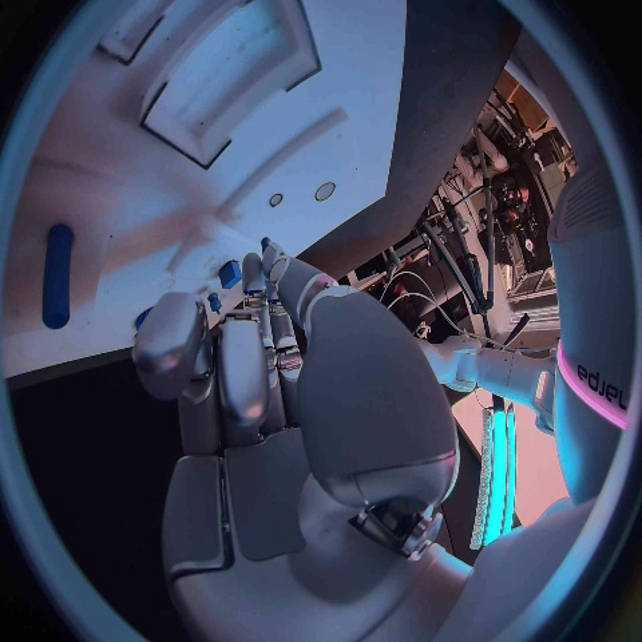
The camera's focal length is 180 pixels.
(1) Camera distance of the point at (274, 232)? Use a full sentence.
Solution: The picture puts the point at (274, 232) at a depth of 17.9 centimetres.
(2) dist the point at (468, 380) to the point at (448, 149)? Use a full sentence.
Solution: distance from the point at (468, 380) to the point at (448, 149) is roughly 40.6 centimetres
(3) Roughly how far is the point at (327, 186) from the point at (329, 195) in the actual scene? Use a full sentence.
Solution: A string stretched from the point at (327, 186) to the point at (329, 195) would measure 1.7 centimetres.
(4) What distance is the point at (417, 178) from the camera at? Use a full sentence.
Solution: The point at (417, 178) sits 23.1 centimetres from the camera.
(5) What's the distance from my viewpoint to the point at (468, 380)? Use a full sentence.
Solution: Measured from the camera, the point at (468, 380) is 34.1 centimetres away.
